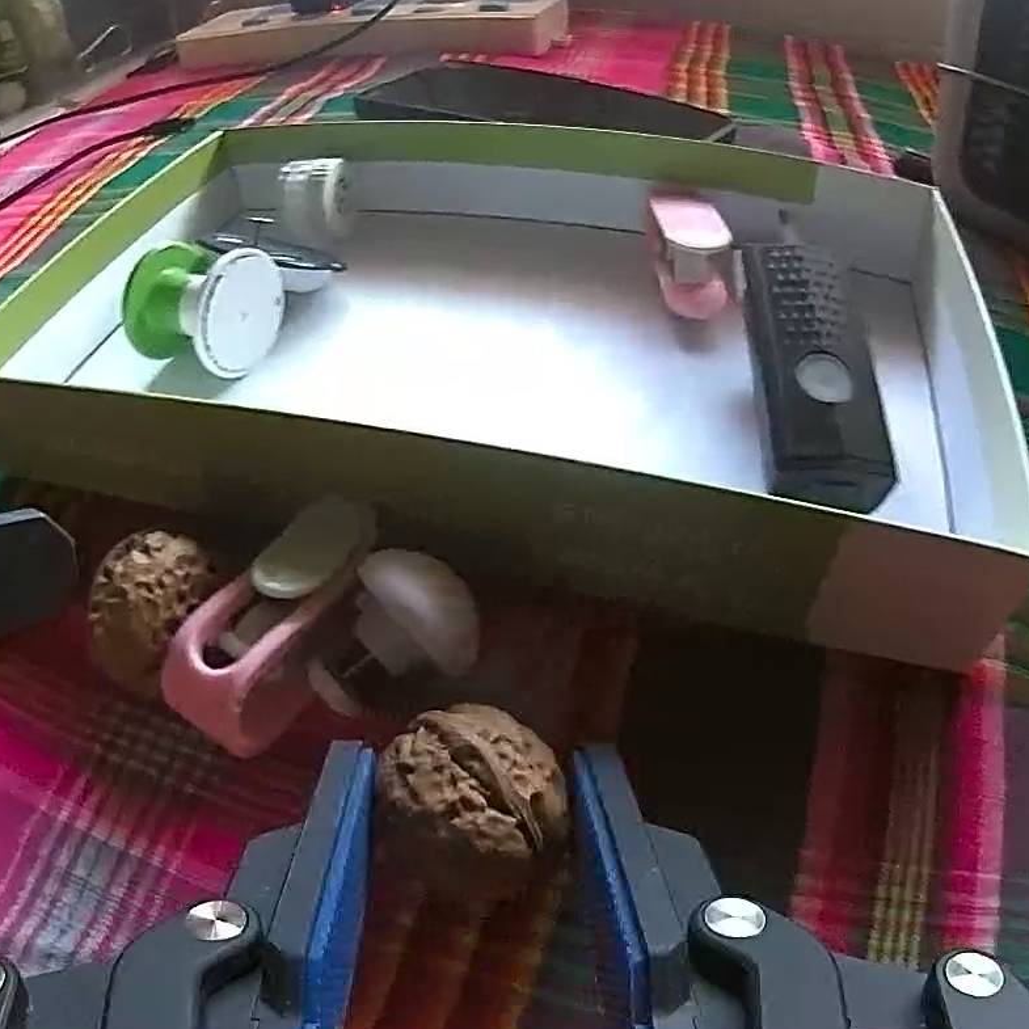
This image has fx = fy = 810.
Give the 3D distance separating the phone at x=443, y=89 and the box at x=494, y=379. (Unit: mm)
216 mm

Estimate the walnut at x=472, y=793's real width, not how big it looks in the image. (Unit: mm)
28 mm

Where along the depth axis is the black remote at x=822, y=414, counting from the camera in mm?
151 mm

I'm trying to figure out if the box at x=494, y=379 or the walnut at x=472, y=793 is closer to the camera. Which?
the walnut

